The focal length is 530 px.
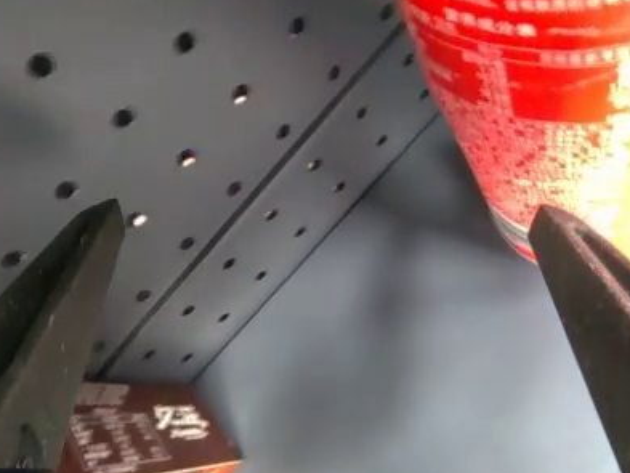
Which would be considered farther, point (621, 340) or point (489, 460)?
point (489, 460)

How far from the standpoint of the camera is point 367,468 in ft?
0.67

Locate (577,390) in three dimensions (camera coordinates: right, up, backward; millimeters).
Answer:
(90, -53, -185)

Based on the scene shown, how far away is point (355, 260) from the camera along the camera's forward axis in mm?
232

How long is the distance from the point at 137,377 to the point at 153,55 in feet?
0.44

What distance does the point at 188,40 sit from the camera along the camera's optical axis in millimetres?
145

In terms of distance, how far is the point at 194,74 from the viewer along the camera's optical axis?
0.503 ft

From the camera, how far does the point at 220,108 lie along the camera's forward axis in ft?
0.55

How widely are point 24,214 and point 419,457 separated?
0.519 feet

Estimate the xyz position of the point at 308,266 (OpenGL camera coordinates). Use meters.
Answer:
(-0.003, -0.013, -0.240)

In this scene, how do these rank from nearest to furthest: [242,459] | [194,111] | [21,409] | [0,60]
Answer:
[21,409], [0,60], [194,111], [242,459]

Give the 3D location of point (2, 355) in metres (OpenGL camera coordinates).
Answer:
(-0.049, -0.019, -0.080)

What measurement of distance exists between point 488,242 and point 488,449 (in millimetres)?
76

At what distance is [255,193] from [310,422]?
0.10 meters

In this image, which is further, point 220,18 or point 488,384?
point 488,384

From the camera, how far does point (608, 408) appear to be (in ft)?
0.31

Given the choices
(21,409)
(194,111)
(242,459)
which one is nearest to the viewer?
(21,409)

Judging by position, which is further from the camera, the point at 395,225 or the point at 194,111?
the point at 395,225

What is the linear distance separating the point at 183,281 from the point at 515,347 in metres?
0.13

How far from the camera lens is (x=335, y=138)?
207mm

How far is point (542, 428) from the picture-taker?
0.607 ft

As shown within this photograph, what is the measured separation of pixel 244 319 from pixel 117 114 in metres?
0.12

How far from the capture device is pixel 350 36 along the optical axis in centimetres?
18.1
